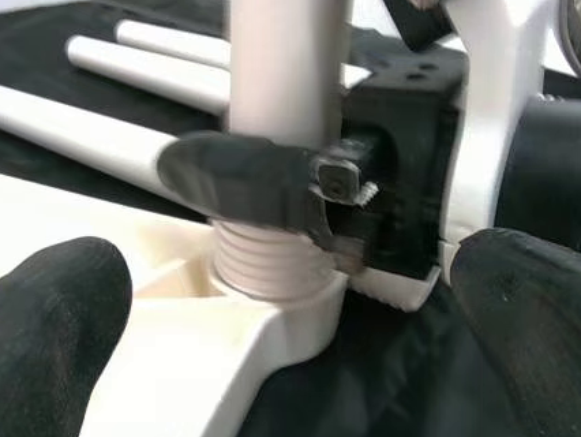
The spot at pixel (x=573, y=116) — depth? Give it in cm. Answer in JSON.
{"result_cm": 13.2}
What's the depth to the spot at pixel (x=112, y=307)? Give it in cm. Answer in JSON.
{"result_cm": 8.9}
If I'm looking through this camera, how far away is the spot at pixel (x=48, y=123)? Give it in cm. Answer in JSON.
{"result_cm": 29.0}
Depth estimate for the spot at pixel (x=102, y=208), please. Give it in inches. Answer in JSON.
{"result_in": 9.0}
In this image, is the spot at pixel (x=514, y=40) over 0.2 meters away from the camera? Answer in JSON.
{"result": false}
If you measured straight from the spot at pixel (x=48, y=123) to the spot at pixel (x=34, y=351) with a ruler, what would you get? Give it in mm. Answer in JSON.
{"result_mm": 257}
